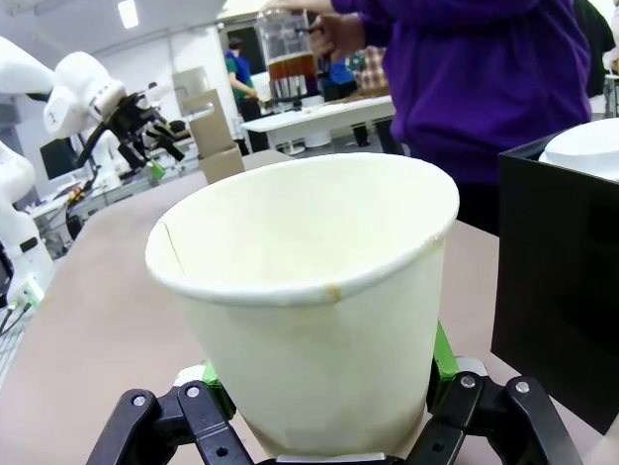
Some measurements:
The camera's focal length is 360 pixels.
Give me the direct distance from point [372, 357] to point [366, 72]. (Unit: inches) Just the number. 108.8
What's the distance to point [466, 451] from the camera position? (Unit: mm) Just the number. 161
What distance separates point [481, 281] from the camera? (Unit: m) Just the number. 0.294
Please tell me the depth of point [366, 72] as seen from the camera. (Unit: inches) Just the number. 99.0
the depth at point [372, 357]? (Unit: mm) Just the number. 72
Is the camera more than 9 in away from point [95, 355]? yep
